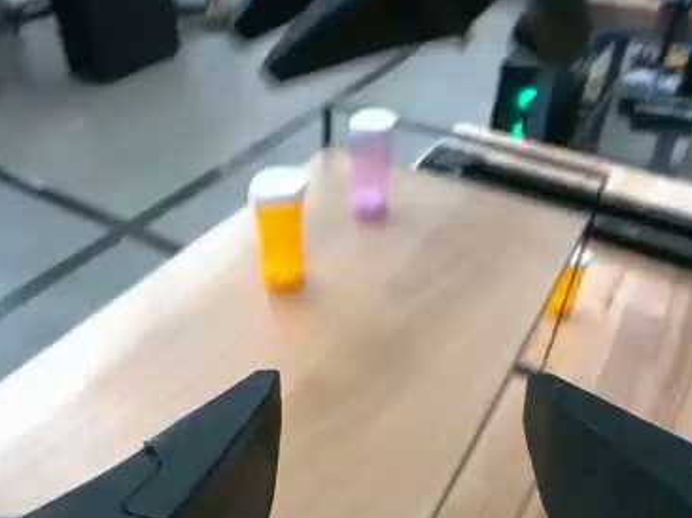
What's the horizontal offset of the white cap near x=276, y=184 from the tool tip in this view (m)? Left: 0.051 m.
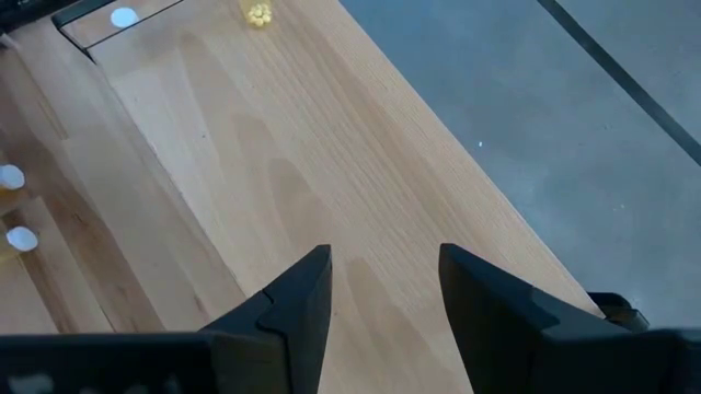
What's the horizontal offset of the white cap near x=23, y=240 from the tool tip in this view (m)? Left: 0.361 m.
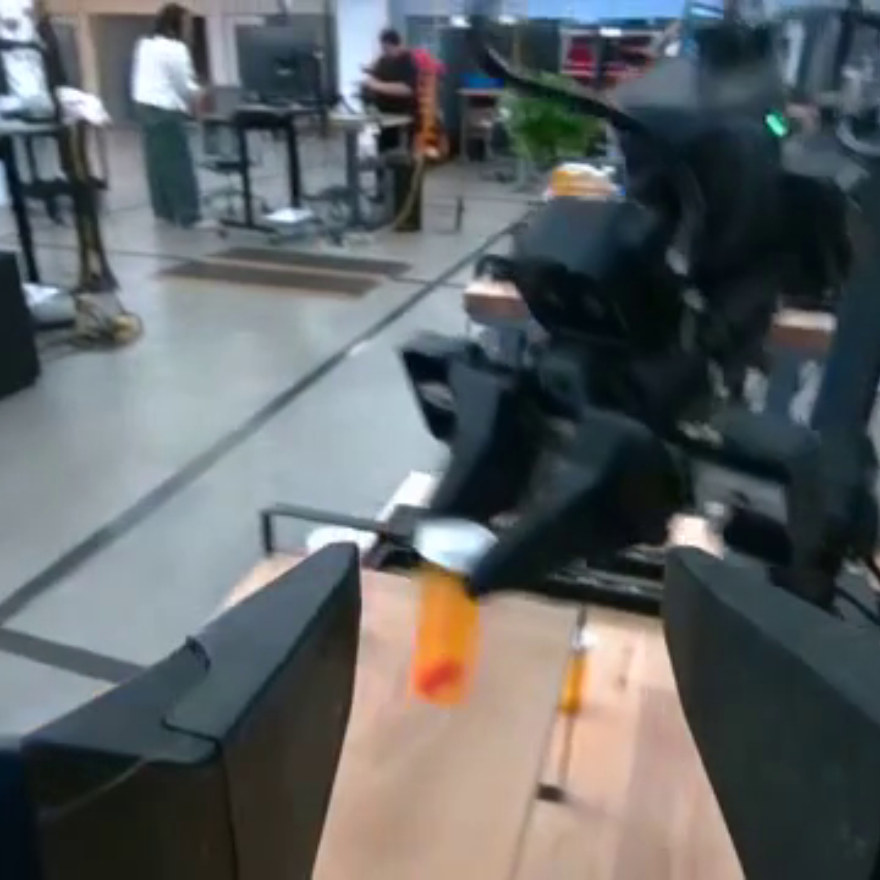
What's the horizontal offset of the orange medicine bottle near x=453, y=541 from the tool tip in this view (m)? Left: 0.011 m.
